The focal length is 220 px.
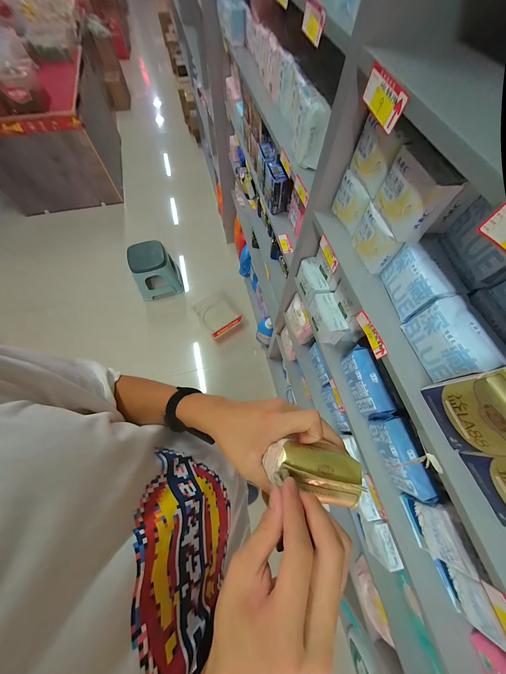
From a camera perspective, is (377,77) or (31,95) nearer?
(377,77)

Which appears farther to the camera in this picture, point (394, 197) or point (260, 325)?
point (260, 325)

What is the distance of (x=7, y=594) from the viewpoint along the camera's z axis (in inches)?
5.16

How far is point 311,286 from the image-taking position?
0.633 meters

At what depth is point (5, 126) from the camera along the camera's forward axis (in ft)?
5.486

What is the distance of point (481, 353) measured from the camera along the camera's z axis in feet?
0.934

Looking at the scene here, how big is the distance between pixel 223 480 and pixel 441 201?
0.513 meters

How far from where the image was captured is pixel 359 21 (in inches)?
11.63

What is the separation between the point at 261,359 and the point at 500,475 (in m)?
1.391

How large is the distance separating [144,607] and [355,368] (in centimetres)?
50.6

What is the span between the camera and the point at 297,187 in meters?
0.560

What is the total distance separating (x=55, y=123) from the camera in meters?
1.732

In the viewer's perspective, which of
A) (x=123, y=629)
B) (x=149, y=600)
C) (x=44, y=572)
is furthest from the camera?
(x=149, y=600)

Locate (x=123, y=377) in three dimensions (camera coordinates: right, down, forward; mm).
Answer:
(-222, 70, 377)

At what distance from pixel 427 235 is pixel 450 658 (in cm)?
87.0

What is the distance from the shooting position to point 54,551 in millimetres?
158

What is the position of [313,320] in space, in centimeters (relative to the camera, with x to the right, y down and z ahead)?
(17.6, -4.8, 64.6)

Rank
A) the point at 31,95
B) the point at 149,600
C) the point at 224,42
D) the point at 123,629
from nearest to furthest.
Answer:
the point at 123,629 → the point at 149,600 → the point at 224,42 → the point at 31,95

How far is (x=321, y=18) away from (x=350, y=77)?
131 mm

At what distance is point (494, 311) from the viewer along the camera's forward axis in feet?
1.034

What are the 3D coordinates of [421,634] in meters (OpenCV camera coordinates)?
(0.427, 0.756, 0.559)

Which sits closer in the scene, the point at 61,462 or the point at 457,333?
the point at 61,462

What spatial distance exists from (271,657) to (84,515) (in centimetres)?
16.6
